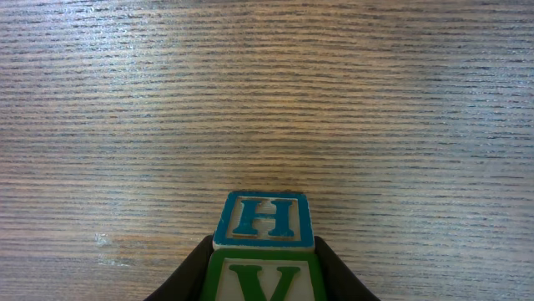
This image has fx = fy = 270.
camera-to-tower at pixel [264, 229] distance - 3 inches
